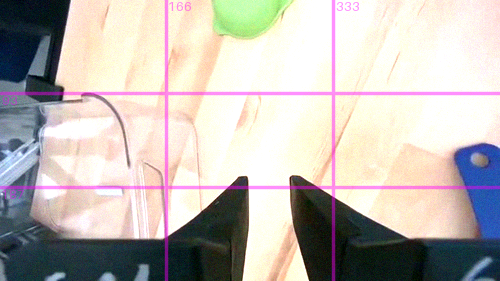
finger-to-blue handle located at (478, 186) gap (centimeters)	17
